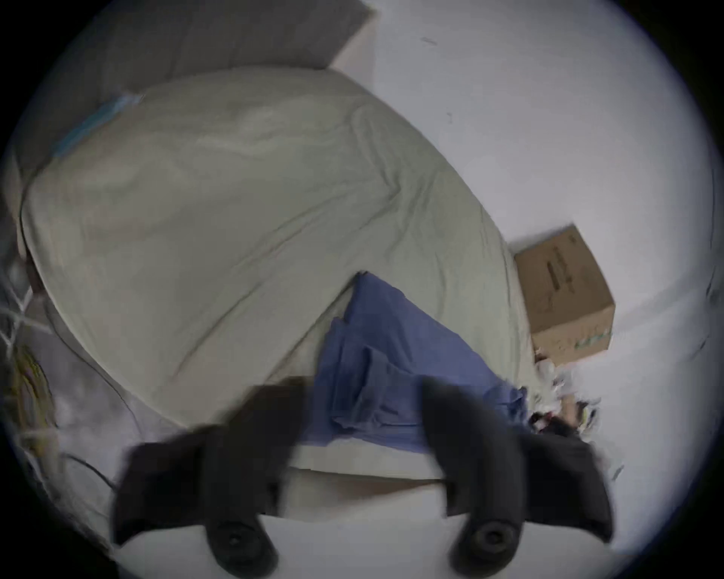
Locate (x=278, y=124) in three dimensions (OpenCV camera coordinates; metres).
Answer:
(-0.132, -0.261, 0.255)

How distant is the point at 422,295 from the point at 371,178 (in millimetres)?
221

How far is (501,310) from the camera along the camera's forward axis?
56.0cm

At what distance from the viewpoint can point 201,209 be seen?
150mm

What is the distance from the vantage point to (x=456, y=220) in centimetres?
55.7

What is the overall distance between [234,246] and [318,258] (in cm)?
8.4

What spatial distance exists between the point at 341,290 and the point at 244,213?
0.12m

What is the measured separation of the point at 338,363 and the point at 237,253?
0.422 ft

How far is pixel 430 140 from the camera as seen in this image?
842 millimetres

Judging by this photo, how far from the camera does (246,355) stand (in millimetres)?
139

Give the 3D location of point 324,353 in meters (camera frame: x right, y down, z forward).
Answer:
(-0.033, 0.054, 0.178)

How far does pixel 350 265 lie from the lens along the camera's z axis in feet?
0.78

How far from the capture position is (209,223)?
15.2 centimetres

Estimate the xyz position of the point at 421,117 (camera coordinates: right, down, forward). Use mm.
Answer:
(272, -807, 760)

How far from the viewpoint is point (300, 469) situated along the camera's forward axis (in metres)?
0.13

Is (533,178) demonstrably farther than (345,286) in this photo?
Yes

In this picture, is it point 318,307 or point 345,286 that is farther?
point 345,286

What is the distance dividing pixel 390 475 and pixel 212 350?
20.9 cm

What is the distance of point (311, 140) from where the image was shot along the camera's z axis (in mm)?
288

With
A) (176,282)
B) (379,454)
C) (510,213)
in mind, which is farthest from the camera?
(510,213)

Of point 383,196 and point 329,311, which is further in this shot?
point 383,196

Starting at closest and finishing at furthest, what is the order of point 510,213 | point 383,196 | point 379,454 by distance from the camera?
1. point 379,454
2. point 383,196
3. point 510,213

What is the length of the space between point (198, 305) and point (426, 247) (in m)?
0.35
